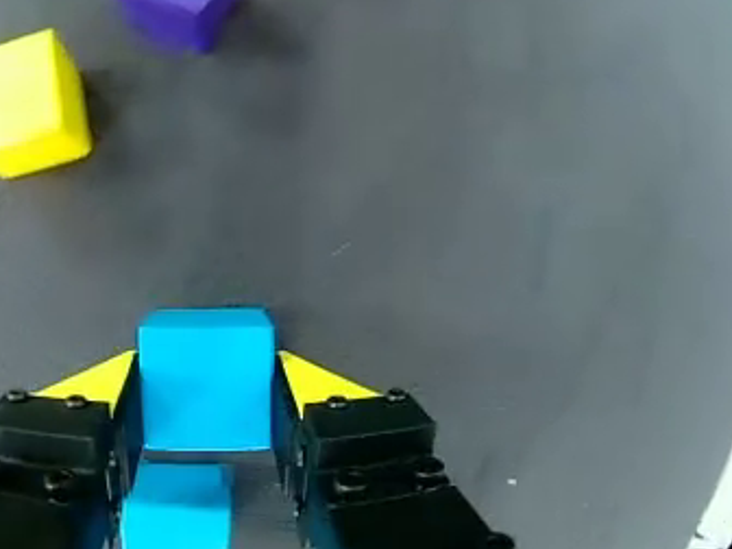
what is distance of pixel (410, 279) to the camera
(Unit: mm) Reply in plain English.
155mm from the camera.
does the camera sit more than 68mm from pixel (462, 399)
Yes.
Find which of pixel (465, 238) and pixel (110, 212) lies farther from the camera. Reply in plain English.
That would be pixel (465, 238).
